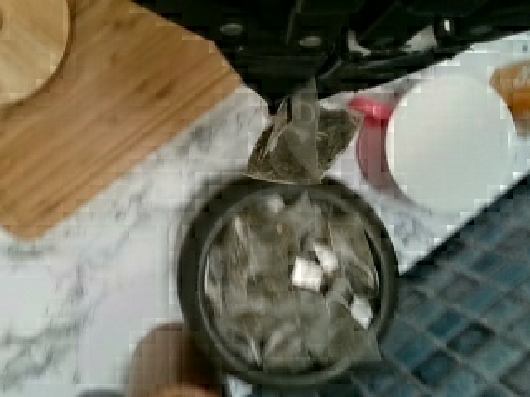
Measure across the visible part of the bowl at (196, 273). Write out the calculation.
Real span ≈ 15.4 cm
Opposite edges: (177, 281), (396, 286)
Apparent span = √((396 − 177)² + (286 − 281)²) = 219 px
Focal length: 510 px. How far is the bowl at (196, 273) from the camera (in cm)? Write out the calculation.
Distance from the camera = focal length × real span ÷ apparent span = 510 × 15.4 ÷ 219 = 35.9 cm
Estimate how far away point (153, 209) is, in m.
0.496
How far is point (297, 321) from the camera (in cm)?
35.5
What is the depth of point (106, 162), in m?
0.475
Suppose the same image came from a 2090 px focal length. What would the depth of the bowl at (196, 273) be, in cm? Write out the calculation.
Distance from the camera = focal length × real span ÷ apparent span = 2090 × 15.4 ÷ 219 = 147.0 cm
